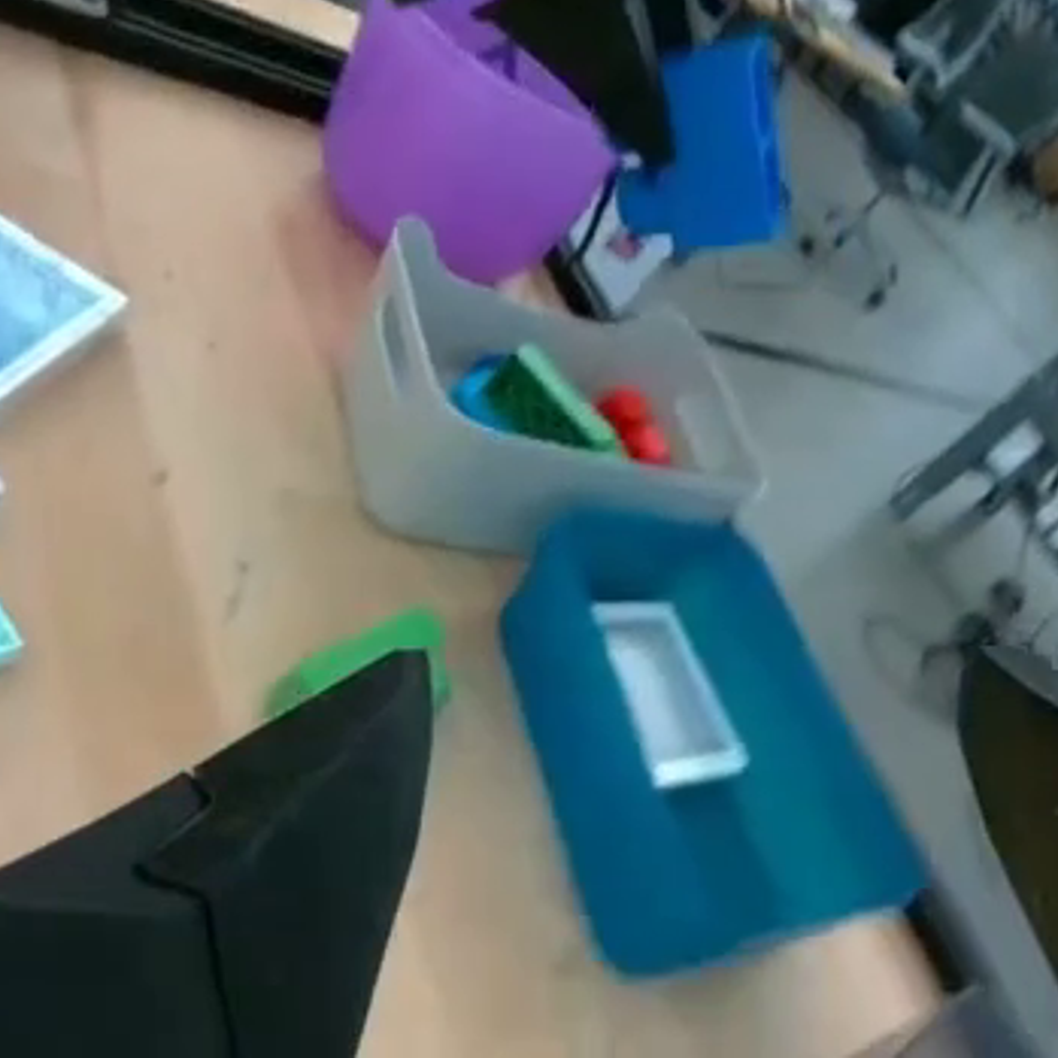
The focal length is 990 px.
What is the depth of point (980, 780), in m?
0.100
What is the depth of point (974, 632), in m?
2.704
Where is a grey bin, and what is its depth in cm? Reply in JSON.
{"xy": [465, 483], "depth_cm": 41.8}
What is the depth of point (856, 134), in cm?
403.1
